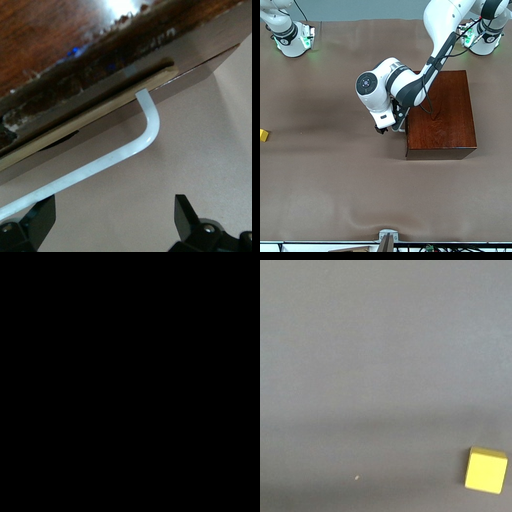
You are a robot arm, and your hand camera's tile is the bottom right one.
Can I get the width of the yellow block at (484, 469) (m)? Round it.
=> 0.05 m.
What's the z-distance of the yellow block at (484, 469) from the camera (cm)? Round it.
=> 52 cm.
